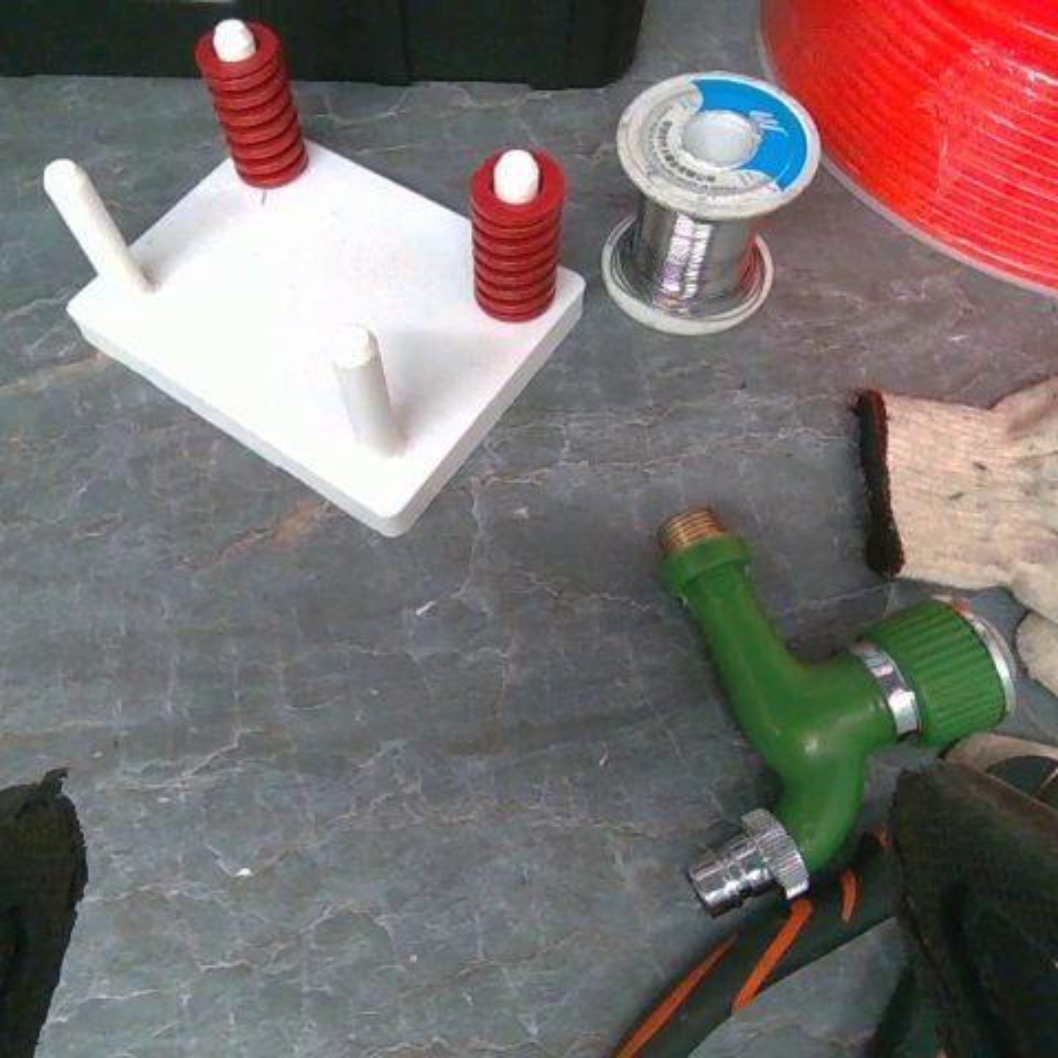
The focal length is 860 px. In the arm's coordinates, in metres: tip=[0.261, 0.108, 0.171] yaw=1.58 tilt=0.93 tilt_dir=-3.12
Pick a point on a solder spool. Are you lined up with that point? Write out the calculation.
Solder spool: pixel (713, 199)
Spot straight below the gripper: (483, 900)
Gap right in the picture ~ 0.075 m
Gap up in the picture ~ 0.197 m
Picture right, in the arm's axes = (cos(yaw), sin(yaw)) = (cos(1.58), sin(1.58)) = (-0.009, 1.000)
Picture up, in the arm's axes = (-sin(yaw), cos(yaw)) = (-1.000, -0.009)
Move = gap right * picture right + gap up * picture up = 0.075 * (-0.009, 1.000) + 0.197 * (-1.000, -0.009) = (-0.198, 0.073) m
New position = tip + move = (0.261, 0.108) + (-0.198, 0.073) = (0.063, 0.181) m
Distance to move = sqrt((-0.198)**2 + 0.073**2) = 0.211 m
Lined up (within 0.02 m)? 0.211 >= 0.02, so no
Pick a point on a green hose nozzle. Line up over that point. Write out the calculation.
Green hose nozzle: pixel (814, 704)
Spot straight below the gripper: (483, 900)
Gap right in the picture ~ 0.091 m
Gap up in the picture ~ 0.048 m
Picture right, in the arm's axes = (cos(yaw), sin(yaw)) = (cos(1.58), sin(1.58)) = (-0.009, 1.000)
Picture up, in the arm's axes = (-sin(yaw), cos(yaw)) = (-1.000, -0.009)
Move = gap right * picture right + gap up * picture up = 0.091 * (-0.009, 1.000) + 0.048 * (-1.000, -0.009) = (-0.049, 0.091) m
New position = tip + move = (0.261, 0.108) + (-0.049, 0.091) = (0.212, 0.199) m
Distance to move = sqrt((-0.049)**2 + 0.091**2) = 0.103 m
Lined up before the move (within 0.02 m)? 0.103 >= 0.02, so no
